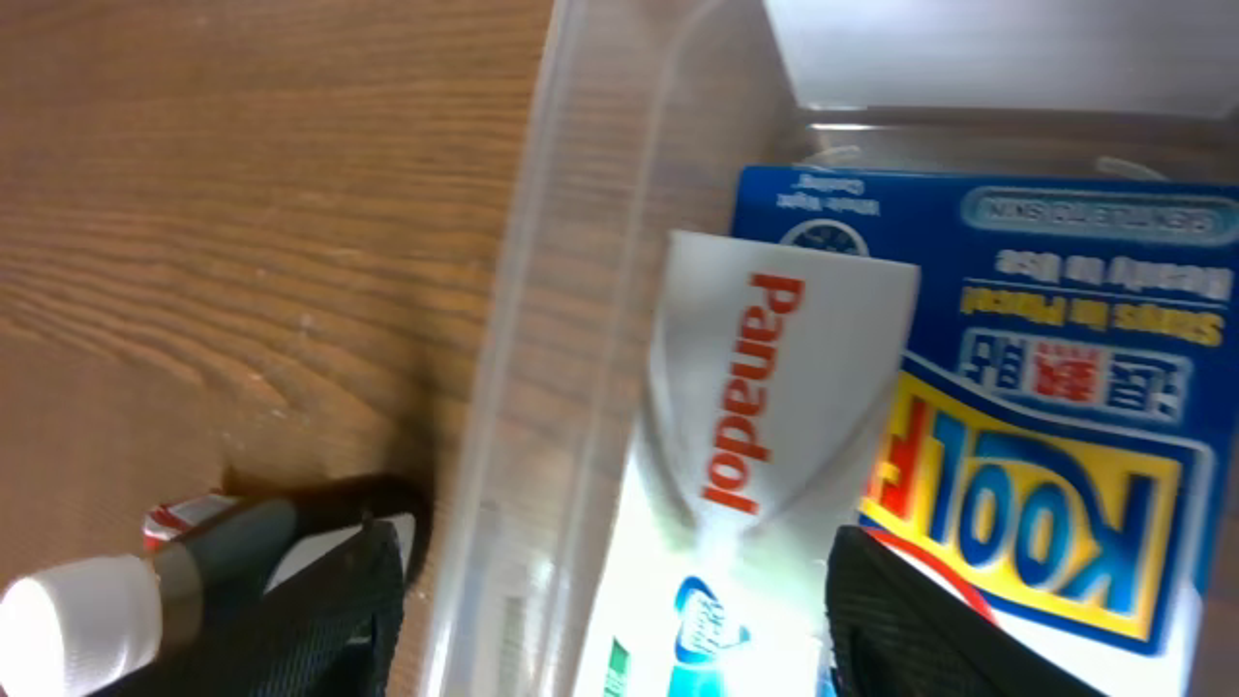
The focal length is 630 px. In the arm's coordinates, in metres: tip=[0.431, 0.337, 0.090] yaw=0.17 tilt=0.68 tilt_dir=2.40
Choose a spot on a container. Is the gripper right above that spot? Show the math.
Container: pixel (694, 88)
Spot straight below the gripper: (690, 535)
Offset right in the picture ≈ 0.002 m
Offset up in the picture ≈ 0.091 m
Picture right, in the arm's axes = (cos(yaw), sin(yaw)) = (cos(0.17), sin(0.17)) = (0.986, 0.169)
Picture up, in the arm's axes = (-sin(yaw), cos(yaw)) = (-0.169, 0.986)
Move = offset right × picture right + offset up × picture up = 0.002 × (0.986, 0.169) + 0.091 × (-0.169, 0.986) = (-0.013, 0.090) m
Goal = tip + move = (0.431, 0.337) + (-0.013, 0.090) = (0.418, 0.427) m
Length of the move = √((-0.013)² + 0.090²) = 0.091 m
Lined up (within 0.02 m)? 0.091 ≥ 0.02, so no
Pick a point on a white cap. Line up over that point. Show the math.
White cap: pixel (80, 610)
Spot straight below the gripper: (690, 535)
Offset right in the picture ≈ -0.126 m
Offset up in the picture ≈ -0.021 m
Picture right, in the arm's axes = (cos(yaw), sin(yaw)) = (cos(0.17), sin(0.17)) = (0.986, 0.169)
Picture up, in the arm's axes = (-sin(yaw), cos(yaw)) = (-0.169, 0.986)
Move = offset right × picture right + offset up × picture up = -0.126 × (0.986, 0.169) + (-0.021) × (-0.169, 0.986) = (-0.121, -0.042) m
Goal = tip + move = (0.431, 0.337) + (-0.121, -0.042) = (0.310, 0.295) m
Length of the move = √((-0.121)² + (-0.042)²) = 0.128 m
Already lined up (within 0.02 m)? 0.128 ≥ 0.02, so no
